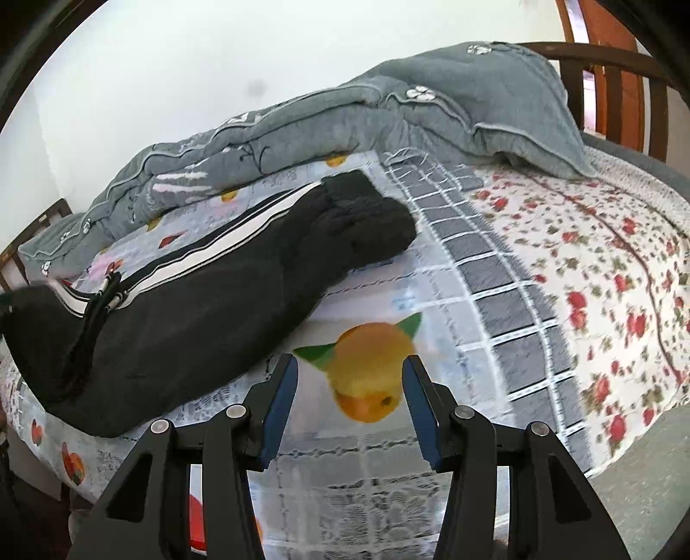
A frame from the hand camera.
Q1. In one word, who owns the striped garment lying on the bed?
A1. Unknown.

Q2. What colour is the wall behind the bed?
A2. White.

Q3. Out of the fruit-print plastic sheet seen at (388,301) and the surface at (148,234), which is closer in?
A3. The fruit-print plastic sheet seen at (388,301).

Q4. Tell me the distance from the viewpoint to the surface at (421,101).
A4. Roughly 40.6 cm.

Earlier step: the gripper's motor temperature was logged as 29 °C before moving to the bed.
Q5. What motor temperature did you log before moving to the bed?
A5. 29 °C.

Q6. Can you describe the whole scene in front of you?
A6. I see a bed with a wooden frame against a plain wall, covered with a fruit-print sheet and a floral fabric on the right. A dark garment with pale stripes lies across it, and a thick grey quilt is bunched along the far side. My two gripper fingers are open in the foreground.

